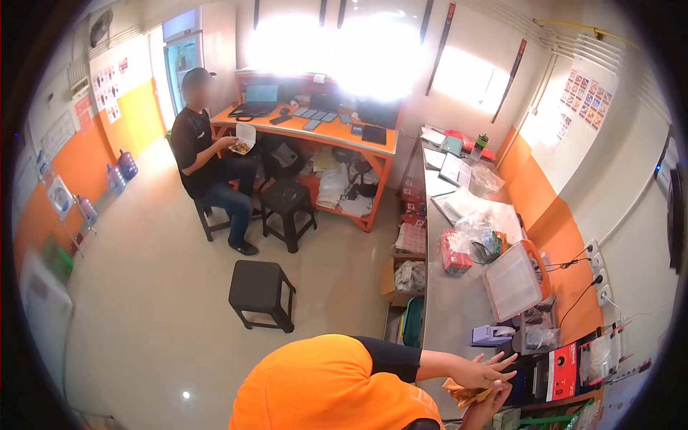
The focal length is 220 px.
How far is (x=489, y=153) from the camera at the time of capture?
1.527 metres

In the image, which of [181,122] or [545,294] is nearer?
[545,294]

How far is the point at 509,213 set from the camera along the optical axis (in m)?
1.071

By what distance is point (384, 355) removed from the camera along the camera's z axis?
0.361m

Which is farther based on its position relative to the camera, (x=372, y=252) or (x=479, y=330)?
(x=372, y=252)

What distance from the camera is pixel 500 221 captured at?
103.7cm

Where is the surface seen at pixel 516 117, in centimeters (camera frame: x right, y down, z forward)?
(136.1, -82.5, 125.4)

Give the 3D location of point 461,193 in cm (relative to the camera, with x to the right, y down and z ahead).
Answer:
(62.9, -14.1, 111.2)

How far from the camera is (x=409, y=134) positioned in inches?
70.32

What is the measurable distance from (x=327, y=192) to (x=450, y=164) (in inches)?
38.33

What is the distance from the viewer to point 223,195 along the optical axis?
131.6 cm

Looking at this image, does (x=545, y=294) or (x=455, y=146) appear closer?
(x=545, y=294)

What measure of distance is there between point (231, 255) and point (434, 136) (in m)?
1.837

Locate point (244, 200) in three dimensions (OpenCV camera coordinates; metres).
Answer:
(-0.706, -0.118, 1.357)

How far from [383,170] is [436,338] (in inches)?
42.76

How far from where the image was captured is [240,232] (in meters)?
1.513

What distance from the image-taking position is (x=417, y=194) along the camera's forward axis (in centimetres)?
201.4

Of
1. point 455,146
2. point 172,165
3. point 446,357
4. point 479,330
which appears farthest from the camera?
point 172,165

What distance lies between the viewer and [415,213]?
1894mm

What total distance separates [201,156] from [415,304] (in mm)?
1497

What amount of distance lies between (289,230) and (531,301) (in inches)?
59.57

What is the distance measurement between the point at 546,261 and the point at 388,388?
1044mm

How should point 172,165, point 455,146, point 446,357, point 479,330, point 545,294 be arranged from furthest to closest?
point 172,165 → point 455,146 → point 479,330 → point 545,294 → point 446,357
